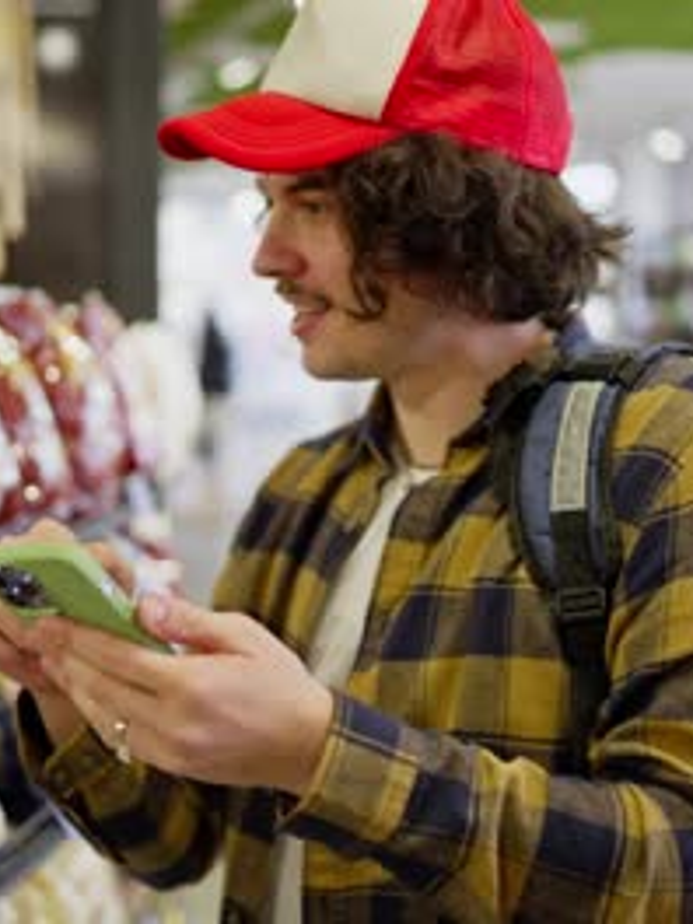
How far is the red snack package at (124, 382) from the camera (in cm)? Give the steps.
Edges: (87, 292), (155, 479)
Physical span ≈ 35.5 cm
Span in the image = √((155 - 87)² + (479 - 292)²) = 199 px
Focal length ≈ 1500 px
Depth = focal length × physical span / span in the image = 1500 × 35.5 / 199 = 267.6 cm
